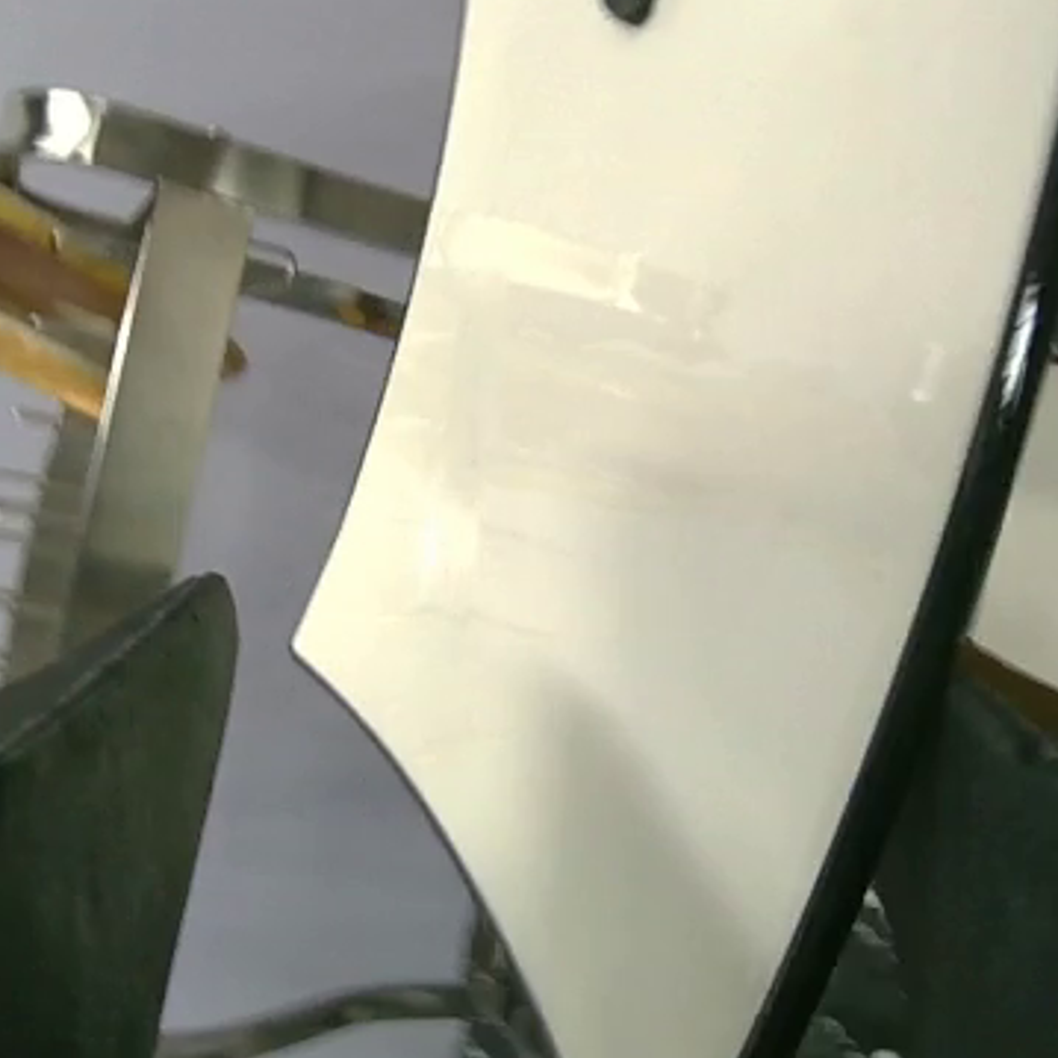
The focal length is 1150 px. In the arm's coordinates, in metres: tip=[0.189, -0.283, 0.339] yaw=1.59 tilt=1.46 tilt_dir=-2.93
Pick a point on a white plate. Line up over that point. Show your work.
White plate: pixel (714, 328)
Going straight down, the gripper lands at: (688, 638)
Offset right in the image ≈ 0.015 m
Offset up in the image ≈ 0.042 m
Image right, in the arm's axes = (cos(yaw), sin(yaw)) = (cos(1.59), sin(1.59)) = (-0.019, 1.000)
Image up, in the arm's axes = (-sin(yaw), cos(yaw)) = (-1.000, -0.019)
Move = offset right · image right + offset up · image up = 0.015 · (-0.019, 1.000) + 0.042 · (-1.000, -0.019) = (-0.042, 0.014) m
Target = tip + move = (0.189, -0.283) + (-0.042, 0.014) = (0.147, -0.269) m
Length of the move = √((-0.042)² + 0.014²) = 0.044 m
Lined up before the move (within 0.02 m)? 0.044 ≥ 0.02, so no
